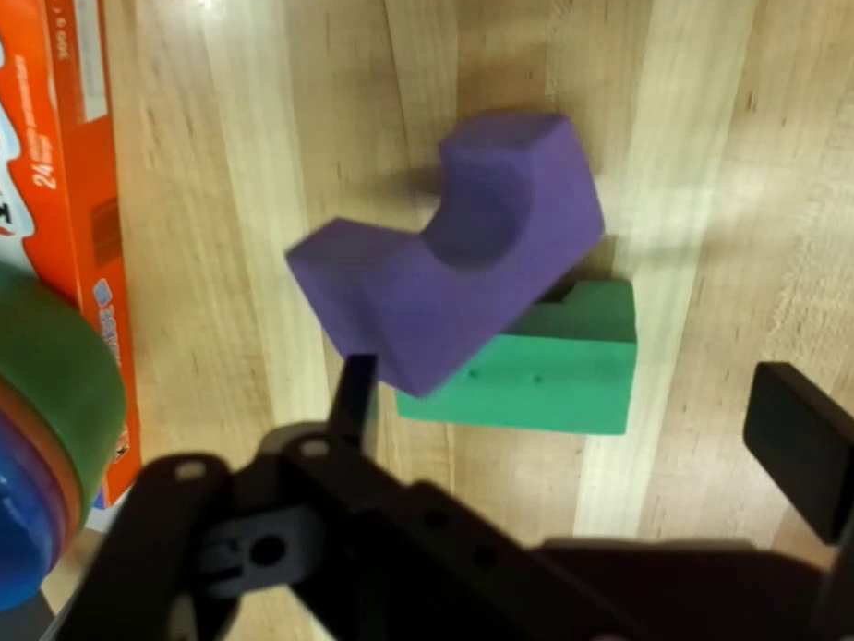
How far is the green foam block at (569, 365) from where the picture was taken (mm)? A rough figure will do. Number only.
202
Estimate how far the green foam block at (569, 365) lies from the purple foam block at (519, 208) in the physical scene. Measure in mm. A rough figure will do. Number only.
54
